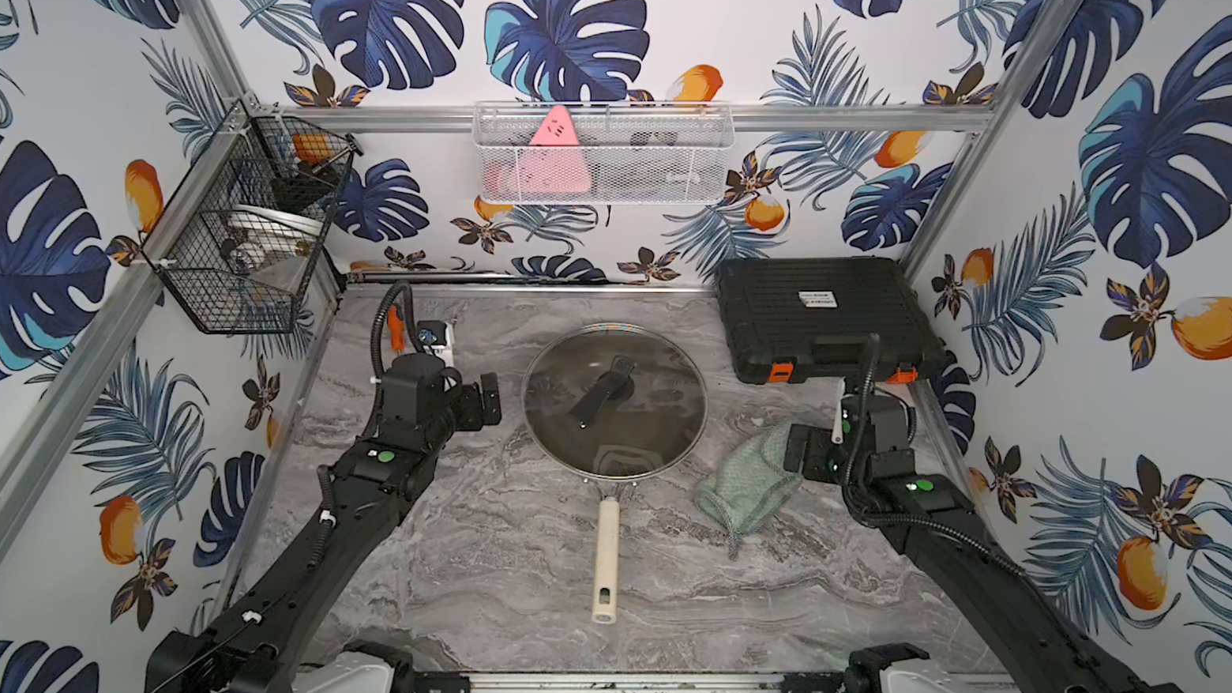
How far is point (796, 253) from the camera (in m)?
1.213
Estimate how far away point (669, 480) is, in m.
0.968
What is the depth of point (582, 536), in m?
0.911
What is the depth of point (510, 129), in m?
0.945
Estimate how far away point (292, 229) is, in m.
0.815
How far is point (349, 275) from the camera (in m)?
1.343
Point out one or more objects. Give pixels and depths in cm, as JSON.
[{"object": "black tool case", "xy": [837, 318], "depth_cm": 111.4}, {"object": "black wire basket", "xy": [253, 210], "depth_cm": 80.5}, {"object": "white mesh shelf basket", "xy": [625, 152], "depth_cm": 103.2}, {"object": "pink triangular object", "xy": [554, 153], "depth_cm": 94.2}]
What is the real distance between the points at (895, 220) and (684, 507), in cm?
70.3
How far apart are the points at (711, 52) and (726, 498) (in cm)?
68.2
